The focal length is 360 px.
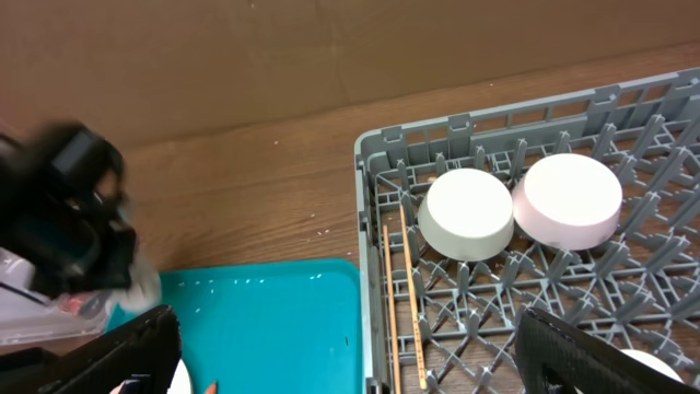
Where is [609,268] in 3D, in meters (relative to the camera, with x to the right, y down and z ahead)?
(0.297, 0.083, 0.397)

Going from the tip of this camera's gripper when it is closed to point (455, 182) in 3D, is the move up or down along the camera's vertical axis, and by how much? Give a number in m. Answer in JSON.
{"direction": "up", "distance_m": 0.051}

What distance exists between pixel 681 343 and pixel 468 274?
0.219m

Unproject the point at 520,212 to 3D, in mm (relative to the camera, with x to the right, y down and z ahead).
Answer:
(210, 21, 428)

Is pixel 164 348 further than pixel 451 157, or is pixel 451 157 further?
pixel 451 157

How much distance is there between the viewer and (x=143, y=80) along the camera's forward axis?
676 millimetres

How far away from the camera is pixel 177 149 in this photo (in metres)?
0.784

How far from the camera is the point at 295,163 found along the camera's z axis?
665mm

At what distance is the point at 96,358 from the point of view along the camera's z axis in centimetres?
6.5

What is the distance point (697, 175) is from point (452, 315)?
1.167 feet

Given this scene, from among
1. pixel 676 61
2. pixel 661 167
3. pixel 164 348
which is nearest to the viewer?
pixel 164 348

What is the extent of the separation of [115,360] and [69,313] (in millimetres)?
592

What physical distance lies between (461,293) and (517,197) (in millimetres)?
137

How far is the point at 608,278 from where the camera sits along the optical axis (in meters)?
0.406

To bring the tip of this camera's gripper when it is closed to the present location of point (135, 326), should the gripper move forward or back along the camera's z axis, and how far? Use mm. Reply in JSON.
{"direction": "back", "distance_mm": 17}

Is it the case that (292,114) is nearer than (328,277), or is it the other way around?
(328,277)

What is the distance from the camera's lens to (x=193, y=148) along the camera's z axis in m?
0.772

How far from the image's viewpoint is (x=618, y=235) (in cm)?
44.1

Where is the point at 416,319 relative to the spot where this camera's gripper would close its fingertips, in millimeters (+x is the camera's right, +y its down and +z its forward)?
(83, 113, 330)

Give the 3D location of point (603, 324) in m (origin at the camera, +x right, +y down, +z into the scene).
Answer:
(0.282, 0.142, 0.387)

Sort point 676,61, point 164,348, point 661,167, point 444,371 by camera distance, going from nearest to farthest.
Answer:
point 164,348
point 444,371
point 661,167
point 676,61

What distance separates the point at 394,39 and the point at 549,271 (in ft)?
1.407

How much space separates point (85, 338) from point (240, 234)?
28.7 centimetres

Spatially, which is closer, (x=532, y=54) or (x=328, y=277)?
(x=328, y=277)

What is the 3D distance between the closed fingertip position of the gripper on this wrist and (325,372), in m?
0.394

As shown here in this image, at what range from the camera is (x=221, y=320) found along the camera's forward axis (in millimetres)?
518

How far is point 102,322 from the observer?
0.560 m
